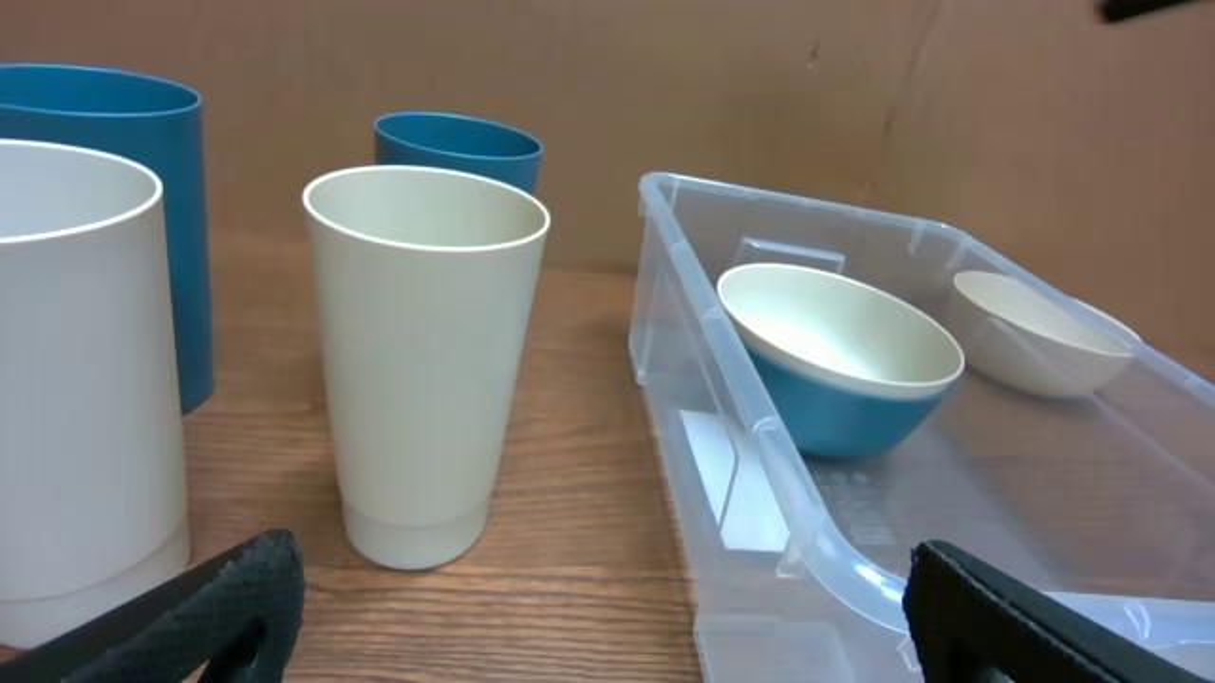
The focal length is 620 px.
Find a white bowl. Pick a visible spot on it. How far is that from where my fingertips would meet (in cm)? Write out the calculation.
Where the fingertips would meet: at (603, 562), depth ~ 9.5 cm
White bowl: at (1045, 351), depth ~ 39.9 cm
Forward = object depth - fingertip depth = 39.9 - 9.5 = 30.4 cm
Right of the fingertips ~ 28.5 cm
Down from the fingertips ~ -2.9 cm
Total distance = sqrt(forward**2 + right**2 + down**2) = sqrt(30.4**2 + 28.5**2 + (-2.9)**2) = 41.8 cm
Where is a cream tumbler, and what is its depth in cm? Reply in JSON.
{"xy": [441, 399], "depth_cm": 23.2}
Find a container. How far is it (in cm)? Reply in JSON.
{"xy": [1060, 484], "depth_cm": 37.6}
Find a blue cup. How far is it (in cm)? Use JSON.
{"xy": [116, 126], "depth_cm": 25.6}
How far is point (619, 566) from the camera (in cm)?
31.1
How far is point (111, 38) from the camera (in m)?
0.472
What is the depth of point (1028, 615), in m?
0.070
